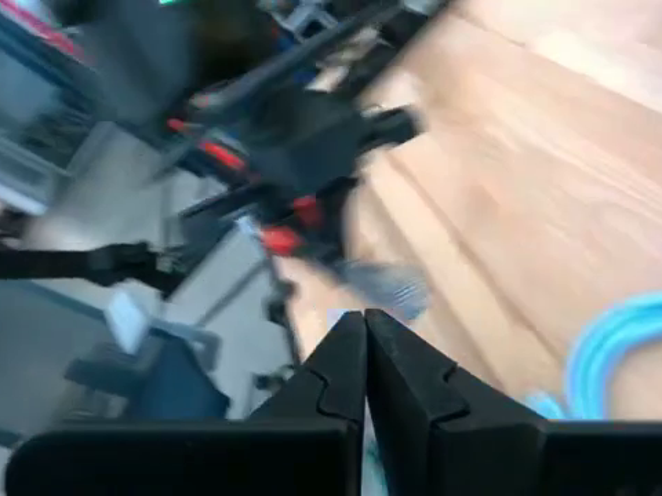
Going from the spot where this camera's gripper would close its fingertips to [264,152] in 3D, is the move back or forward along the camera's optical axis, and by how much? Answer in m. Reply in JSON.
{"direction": "forward", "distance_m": 0.144}

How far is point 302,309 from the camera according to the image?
0.577 m

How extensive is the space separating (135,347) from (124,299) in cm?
17.9

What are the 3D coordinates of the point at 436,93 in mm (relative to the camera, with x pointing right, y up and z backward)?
(138, 203, -589)

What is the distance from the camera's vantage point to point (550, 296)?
1.201ft

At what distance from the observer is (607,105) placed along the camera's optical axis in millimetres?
409

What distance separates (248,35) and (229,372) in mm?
1973

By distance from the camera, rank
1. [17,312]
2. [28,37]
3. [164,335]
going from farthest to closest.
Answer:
[164,335], [17,312], [28,37]

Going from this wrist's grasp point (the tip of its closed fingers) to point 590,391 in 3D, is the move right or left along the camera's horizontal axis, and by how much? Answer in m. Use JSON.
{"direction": "right", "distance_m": 0.170}

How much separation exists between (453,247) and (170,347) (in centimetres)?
117.8

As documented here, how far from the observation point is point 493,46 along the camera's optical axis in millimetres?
554

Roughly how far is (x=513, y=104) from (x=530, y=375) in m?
0.293

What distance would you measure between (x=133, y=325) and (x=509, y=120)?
954 mm

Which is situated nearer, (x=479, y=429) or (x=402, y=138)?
(x=479, y=429)

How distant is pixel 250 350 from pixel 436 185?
1.673 meters

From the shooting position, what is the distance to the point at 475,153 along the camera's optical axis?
49.3cm

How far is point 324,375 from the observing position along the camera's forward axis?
7.1 centimetres

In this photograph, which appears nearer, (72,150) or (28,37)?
(28,37)

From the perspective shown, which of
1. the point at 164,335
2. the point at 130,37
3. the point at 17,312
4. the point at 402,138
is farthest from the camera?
the point at 164,335

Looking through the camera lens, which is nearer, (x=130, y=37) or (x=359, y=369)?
(x=359, y=369)

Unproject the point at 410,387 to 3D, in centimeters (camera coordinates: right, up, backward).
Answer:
(1.2, -2.1, -6.8)

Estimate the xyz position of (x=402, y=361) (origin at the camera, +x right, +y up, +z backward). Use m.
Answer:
(0.012, -0.019, -0.076)

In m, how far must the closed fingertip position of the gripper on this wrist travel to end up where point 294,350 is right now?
0.459

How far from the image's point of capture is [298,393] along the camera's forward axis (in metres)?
0.065

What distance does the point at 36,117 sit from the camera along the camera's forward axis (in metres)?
4.932

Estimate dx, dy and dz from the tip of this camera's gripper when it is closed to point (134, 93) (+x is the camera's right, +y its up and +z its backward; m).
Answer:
(-0.104, 0.096, -0.108)

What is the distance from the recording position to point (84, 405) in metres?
1.347
